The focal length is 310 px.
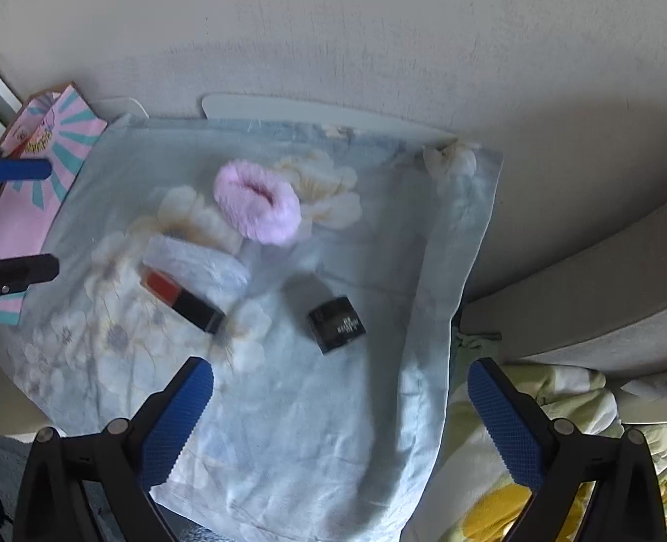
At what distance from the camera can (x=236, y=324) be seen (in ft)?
0.71

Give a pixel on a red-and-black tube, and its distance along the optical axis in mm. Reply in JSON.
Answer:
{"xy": [184, 300], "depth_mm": 205}

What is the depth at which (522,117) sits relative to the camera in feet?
0.59

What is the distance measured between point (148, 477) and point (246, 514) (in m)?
0.18

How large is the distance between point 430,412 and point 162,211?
278 mm

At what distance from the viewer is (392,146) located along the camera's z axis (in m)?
0.25

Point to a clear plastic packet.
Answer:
(199, 263)

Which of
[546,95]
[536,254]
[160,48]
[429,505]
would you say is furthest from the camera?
[536,254]

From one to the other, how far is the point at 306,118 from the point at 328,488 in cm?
30.8

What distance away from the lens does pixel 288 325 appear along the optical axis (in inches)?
8.55

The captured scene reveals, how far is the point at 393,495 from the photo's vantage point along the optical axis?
6.74 inches

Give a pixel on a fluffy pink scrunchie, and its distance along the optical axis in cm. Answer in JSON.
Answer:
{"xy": [259, 209], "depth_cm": 19.7}

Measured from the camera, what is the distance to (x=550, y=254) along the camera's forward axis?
31.7cm

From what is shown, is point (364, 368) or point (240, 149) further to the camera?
point (240, 149)

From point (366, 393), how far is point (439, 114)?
220 mm

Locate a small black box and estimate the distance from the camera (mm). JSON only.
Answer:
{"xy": [336, 325], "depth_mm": 187}

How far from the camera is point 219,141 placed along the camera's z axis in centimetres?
26.8

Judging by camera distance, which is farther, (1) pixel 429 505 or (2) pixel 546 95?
(1) pixel 429 505

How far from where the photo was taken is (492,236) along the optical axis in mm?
331

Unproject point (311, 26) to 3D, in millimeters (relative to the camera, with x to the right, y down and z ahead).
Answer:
(-17, -176, 166)

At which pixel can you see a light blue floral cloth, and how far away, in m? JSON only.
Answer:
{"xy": [338, 432], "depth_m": 0.194}

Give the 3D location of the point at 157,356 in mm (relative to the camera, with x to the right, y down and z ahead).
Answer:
(-142, 69, 210)
